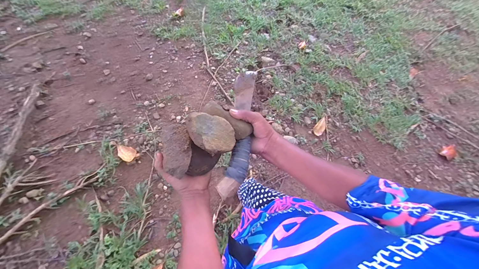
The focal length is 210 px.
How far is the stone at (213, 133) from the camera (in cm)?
39.3
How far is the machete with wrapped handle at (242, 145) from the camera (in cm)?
45.0
